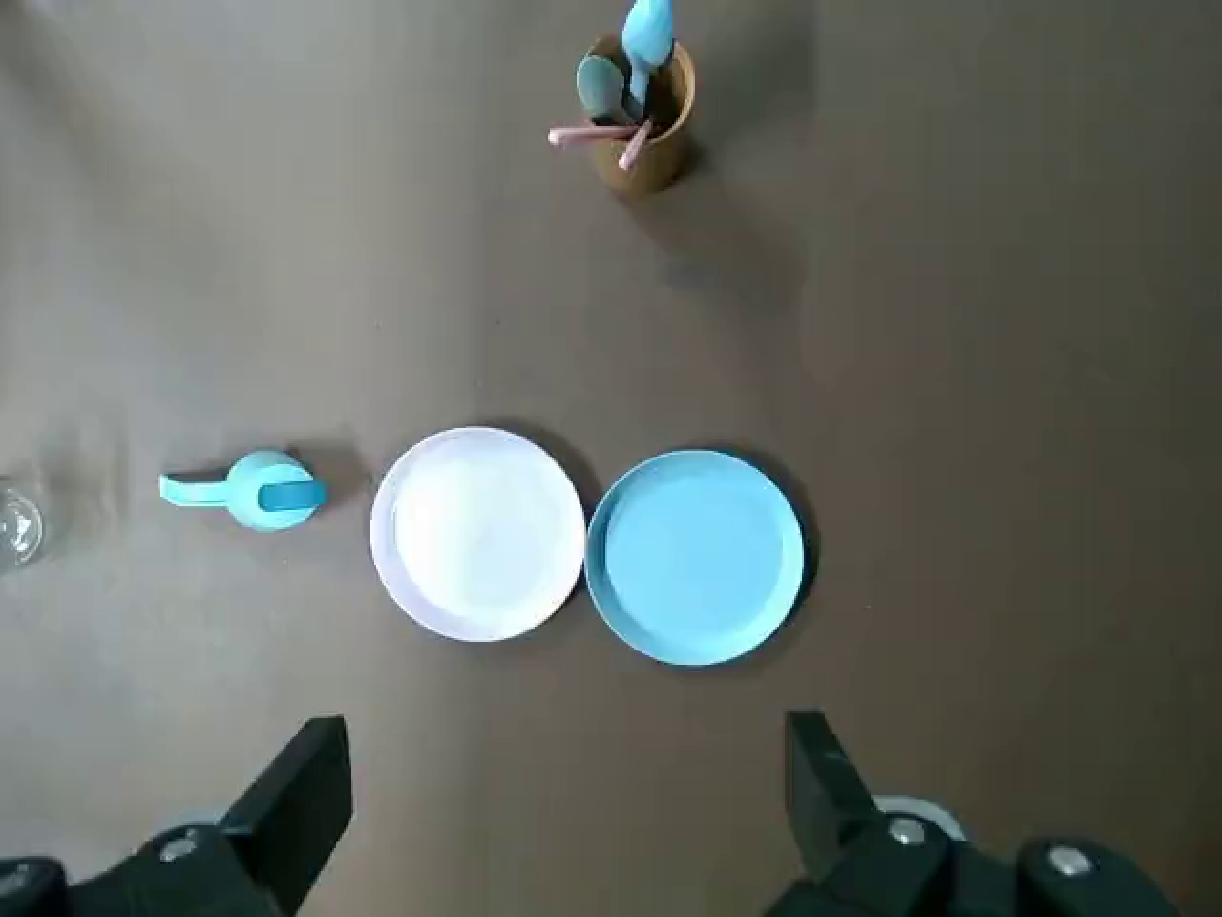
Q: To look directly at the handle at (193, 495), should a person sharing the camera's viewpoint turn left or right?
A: Left.
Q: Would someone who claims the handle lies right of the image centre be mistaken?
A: Yes.
